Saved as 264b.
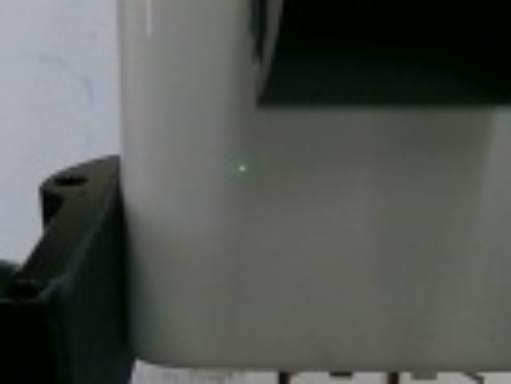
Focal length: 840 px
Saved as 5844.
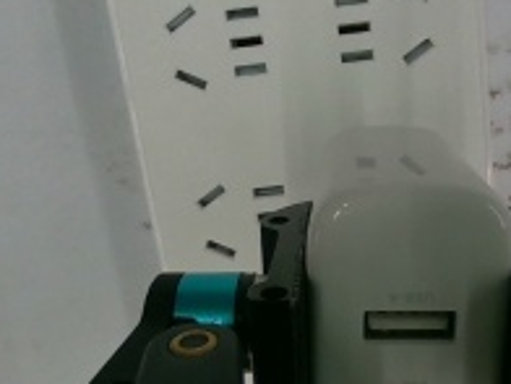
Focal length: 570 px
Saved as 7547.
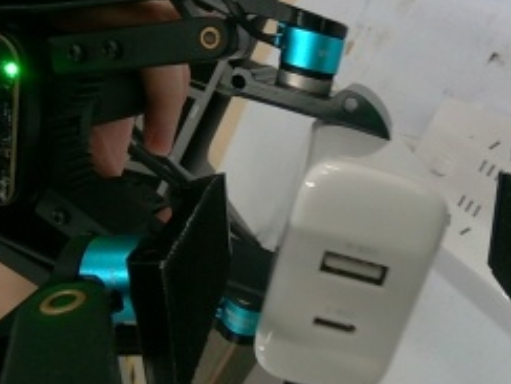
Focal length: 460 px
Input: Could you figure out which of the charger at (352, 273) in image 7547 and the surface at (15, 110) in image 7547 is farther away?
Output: the surface at (15, 110) in image 7547
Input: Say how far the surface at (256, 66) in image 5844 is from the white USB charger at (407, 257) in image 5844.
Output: 71mm
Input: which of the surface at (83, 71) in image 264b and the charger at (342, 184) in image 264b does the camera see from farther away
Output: the surface at (83, 71) in image 264b
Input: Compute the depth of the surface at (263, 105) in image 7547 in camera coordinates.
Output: 551mm
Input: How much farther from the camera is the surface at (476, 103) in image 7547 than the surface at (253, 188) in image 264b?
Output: 219mm
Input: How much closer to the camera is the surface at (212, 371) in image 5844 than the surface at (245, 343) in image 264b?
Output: 26mm
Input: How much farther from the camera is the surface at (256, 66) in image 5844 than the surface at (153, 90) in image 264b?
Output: 46mm
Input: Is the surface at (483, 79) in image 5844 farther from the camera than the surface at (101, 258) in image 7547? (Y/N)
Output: Y
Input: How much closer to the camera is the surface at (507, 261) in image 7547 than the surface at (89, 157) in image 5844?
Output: 61mm
